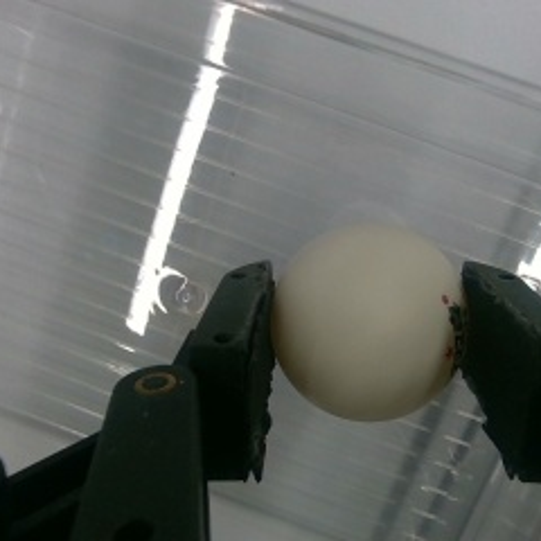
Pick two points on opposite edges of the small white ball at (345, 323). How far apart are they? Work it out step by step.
True span ≈ 3.3 cm
Edges: (273, 323), (465, 323)
Apparent span = 465 − 273 = 192 px
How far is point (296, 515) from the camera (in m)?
0.192
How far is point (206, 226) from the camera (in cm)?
17.3
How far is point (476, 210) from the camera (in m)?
0.163
